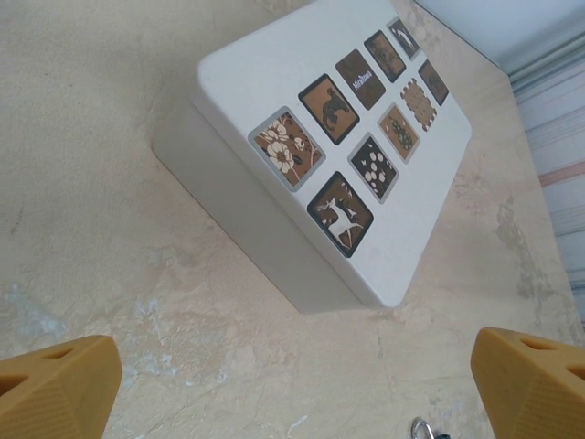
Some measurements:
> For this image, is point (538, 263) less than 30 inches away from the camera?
yep
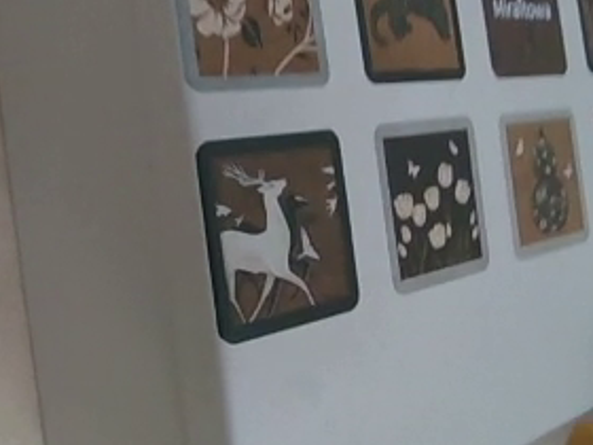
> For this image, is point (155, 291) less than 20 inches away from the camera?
yep
